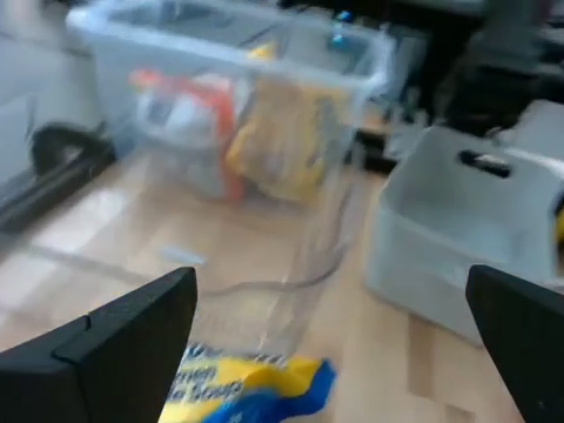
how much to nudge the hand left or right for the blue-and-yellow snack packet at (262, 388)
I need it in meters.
About 0.027 m to the left, I think.
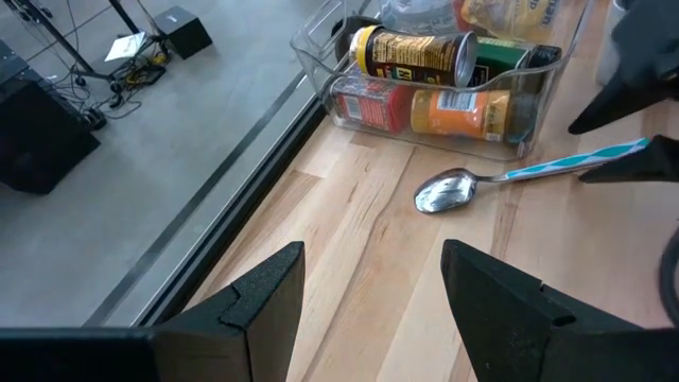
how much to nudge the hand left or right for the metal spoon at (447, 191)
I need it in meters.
About 0.085 m to the right, I think.
